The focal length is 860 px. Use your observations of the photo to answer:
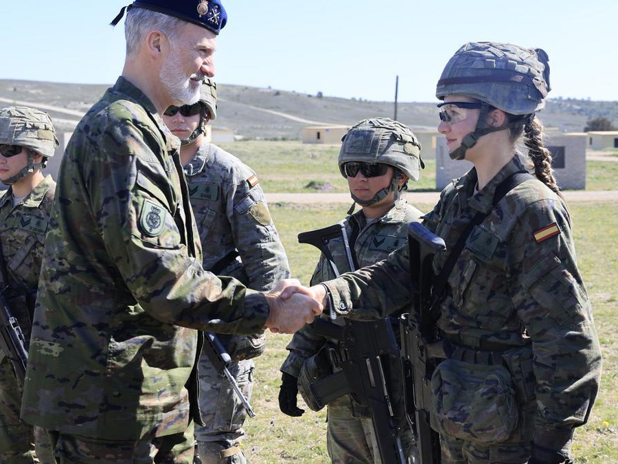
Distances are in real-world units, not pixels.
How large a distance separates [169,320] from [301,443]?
3.97m

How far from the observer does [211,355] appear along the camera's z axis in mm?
4617

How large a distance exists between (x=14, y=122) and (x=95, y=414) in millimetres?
2809

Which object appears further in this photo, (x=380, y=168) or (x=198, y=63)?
(x=380, y=168)

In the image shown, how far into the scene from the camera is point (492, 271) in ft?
10.6

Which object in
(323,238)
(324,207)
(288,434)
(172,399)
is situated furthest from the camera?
(324,207)

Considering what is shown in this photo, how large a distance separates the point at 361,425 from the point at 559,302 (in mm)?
1667

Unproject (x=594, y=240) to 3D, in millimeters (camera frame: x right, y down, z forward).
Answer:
(6139, 177, 18394)

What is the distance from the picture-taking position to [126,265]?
2858mm

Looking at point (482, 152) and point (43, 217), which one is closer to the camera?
point (482, 152)

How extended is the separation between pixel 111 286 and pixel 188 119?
6.42 ft

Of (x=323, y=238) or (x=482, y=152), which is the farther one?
(x=323, y=238)

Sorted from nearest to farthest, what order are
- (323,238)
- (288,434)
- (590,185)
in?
(323,238)
(288,434)
(590,185)

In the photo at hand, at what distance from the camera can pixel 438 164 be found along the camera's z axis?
3515cm

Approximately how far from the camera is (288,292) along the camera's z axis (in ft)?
11.1

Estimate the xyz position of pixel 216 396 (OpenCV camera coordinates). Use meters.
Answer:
(-0.51, 0.91, 4.74)

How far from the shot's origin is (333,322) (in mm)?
4320

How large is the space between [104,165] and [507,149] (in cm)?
160

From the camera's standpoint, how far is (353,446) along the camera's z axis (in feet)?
14.6

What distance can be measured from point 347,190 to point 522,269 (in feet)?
97.3

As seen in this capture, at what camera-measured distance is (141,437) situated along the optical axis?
9.97 ft

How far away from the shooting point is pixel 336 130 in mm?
73297

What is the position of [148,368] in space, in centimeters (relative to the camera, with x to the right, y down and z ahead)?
(-56, 48, 301)
